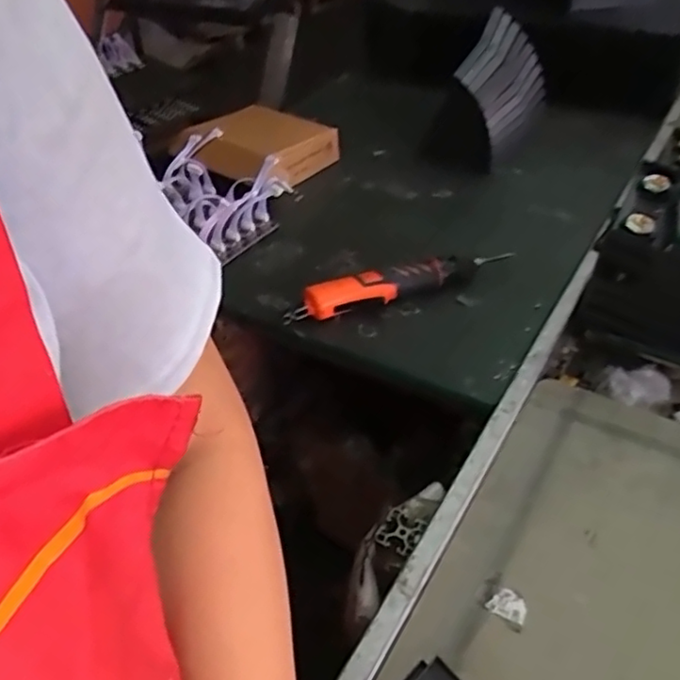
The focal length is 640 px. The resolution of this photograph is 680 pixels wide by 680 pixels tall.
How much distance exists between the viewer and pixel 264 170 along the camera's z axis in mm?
950

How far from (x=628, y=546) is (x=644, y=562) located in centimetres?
1.7

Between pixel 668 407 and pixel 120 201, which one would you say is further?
pixel 668 407

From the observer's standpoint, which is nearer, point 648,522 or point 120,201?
point 120,201

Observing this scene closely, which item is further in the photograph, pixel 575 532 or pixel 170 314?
pixel 575 532

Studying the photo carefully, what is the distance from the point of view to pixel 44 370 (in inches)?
7.10

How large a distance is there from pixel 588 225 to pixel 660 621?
0.578 m

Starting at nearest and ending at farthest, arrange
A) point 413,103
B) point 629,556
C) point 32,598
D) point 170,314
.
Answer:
point 32,598 < point 170,314 < point 629,556 < point 413,103

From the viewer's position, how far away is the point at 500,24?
1.133 metres

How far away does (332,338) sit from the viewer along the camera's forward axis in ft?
2.573

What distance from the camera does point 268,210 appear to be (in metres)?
0.990

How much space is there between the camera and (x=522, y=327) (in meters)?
0.769

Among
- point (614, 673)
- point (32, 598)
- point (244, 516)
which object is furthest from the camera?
point (614, 673)

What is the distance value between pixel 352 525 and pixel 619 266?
73.0 centimetres

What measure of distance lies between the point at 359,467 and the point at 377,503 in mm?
72

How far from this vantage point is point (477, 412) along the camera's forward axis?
0.726 meters

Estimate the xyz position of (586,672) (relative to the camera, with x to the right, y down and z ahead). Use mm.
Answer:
(184, 248, 479)

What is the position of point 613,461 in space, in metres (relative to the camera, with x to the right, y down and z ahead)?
(0.263, 0.117, 0.619)

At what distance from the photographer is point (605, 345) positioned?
750 mm

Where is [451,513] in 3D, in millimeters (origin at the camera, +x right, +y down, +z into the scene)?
(100, 156, 579)

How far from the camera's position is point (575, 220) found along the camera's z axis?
3.048ft

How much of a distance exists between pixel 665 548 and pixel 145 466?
1.621 feet

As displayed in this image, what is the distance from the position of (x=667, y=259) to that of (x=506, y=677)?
417mm
